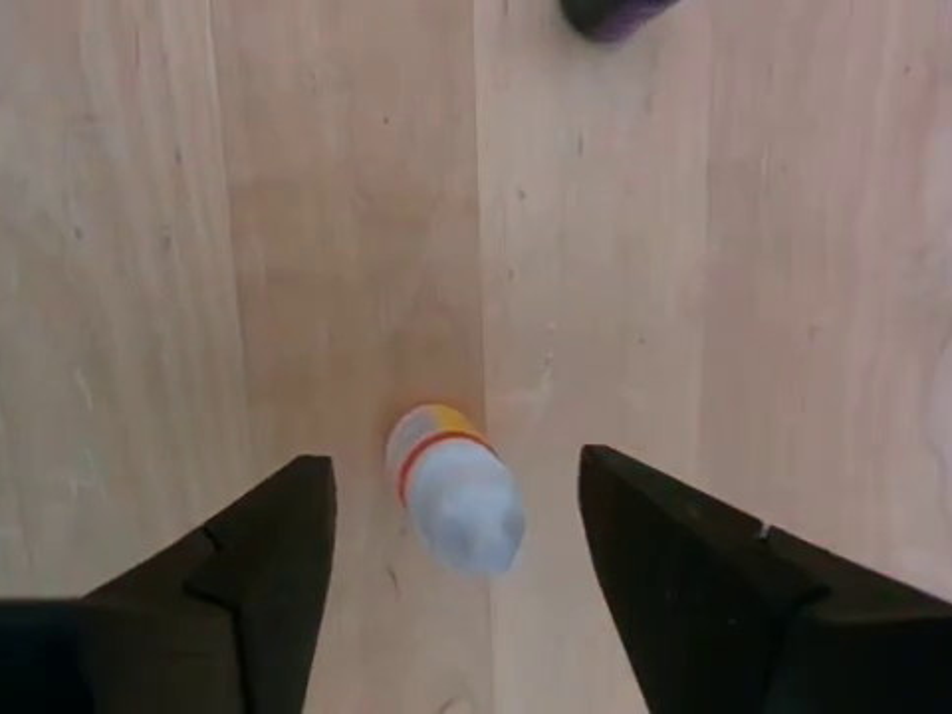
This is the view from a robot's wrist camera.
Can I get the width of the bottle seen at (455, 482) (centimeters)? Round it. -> 2
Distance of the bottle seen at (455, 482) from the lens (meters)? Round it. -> 0.10
